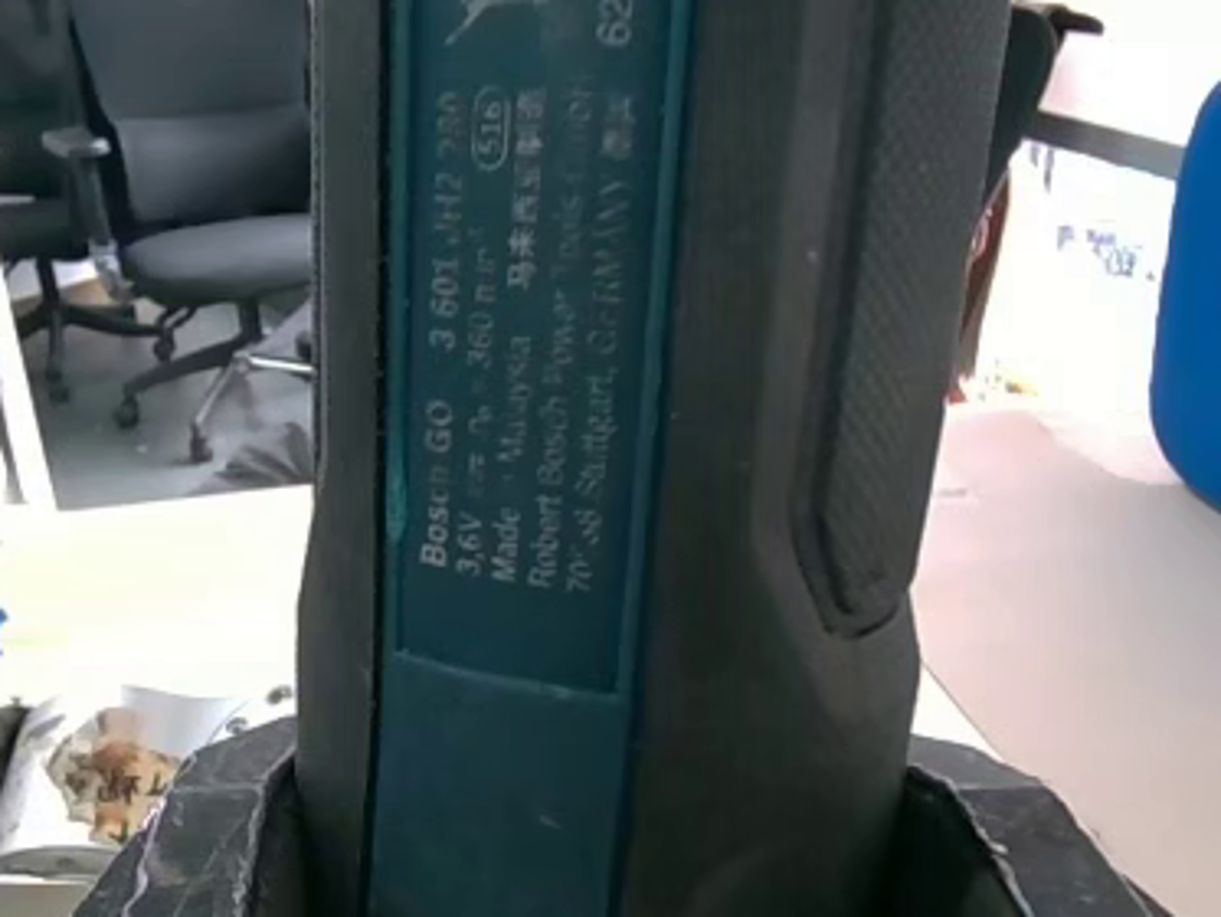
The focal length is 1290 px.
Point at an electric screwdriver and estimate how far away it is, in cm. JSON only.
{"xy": [653, 145], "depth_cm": 5.8}
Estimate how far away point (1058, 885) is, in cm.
6.7
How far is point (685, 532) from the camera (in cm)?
6.1
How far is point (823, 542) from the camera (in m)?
0.063
